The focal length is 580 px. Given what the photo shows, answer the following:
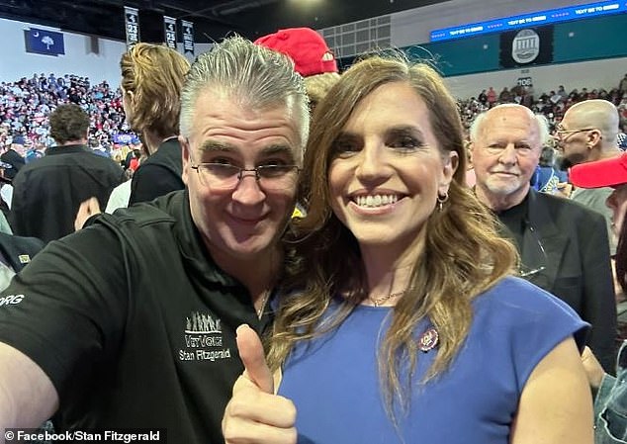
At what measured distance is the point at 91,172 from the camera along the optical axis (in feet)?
11.3

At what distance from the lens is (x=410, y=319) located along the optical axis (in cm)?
112

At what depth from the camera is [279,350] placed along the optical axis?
3.93 feet

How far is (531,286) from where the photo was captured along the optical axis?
108 cm

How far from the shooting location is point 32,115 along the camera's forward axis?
11.6m

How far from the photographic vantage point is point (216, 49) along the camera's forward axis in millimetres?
1304

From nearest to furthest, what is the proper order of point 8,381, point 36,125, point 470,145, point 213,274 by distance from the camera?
point 8,381 → point 213,274 → point 470,145 → point 36,125

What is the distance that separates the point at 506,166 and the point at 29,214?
2.72 meters

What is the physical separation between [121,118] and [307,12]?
5274 millimetres

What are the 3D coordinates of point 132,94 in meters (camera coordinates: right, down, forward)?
(-0.70, -0.49, 2.21)

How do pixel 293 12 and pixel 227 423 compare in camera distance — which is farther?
pixel 293 12

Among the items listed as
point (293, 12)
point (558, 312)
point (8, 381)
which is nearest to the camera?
point (8, 381)

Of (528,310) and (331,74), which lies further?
(331,74)

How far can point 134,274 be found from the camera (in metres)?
1.10

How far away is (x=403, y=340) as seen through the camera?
1.08 m

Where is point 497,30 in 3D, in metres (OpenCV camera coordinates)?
(4.12, -4.29, 12.89)

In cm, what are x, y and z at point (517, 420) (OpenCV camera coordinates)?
(34, 33, 97)

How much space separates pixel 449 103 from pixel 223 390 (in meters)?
0.76

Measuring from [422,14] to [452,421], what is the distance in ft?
46.5

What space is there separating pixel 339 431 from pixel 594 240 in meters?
1.78

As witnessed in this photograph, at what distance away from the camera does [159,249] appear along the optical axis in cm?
117

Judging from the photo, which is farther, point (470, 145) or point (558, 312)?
point (470, 145)

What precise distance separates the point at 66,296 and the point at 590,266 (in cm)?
208
